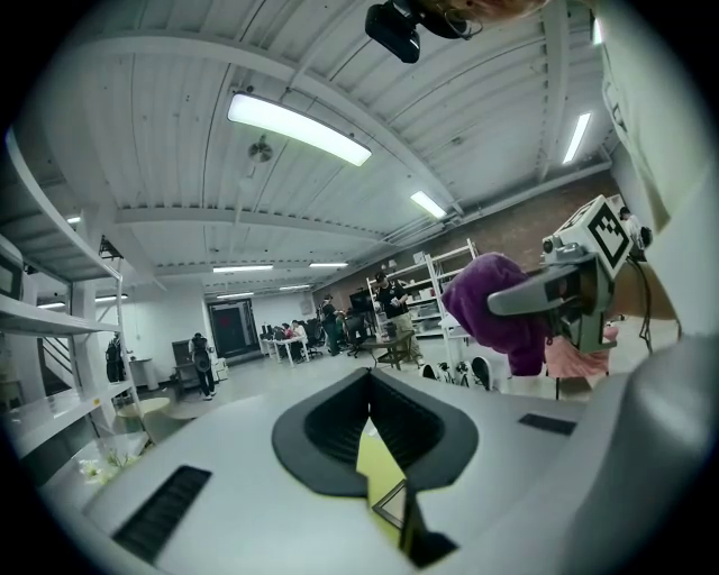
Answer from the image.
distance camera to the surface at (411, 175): 2.2 m.
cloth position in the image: (481, 289)
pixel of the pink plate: Pink plate not visible.
